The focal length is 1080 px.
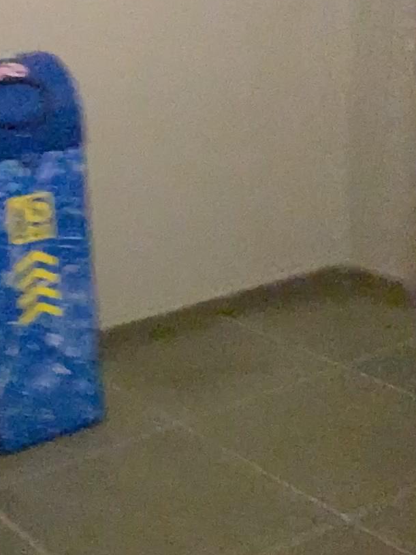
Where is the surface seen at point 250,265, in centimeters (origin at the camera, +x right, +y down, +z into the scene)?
(16, -4, 409)

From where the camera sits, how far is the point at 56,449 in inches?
122

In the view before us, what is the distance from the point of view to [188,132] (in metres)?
3.84

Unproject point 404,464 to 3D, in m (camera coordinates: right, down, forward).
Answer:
(0.53, 0.51, 2.94)

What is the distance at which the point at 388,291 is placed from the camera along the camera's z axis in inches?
168

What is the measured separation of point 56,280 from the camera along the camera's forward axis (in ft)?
10.2

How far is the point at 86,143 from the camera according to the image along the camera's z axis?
364 cm

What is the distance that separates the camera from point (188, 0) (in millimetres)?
3710

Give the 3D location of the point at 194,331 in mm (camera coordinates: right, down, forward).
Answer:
(-50, 198, 3920)

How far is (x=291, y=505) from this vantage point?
276 cm

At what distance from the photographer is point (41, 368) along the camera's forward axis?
314cm

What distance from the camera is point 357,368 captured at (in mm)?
3582
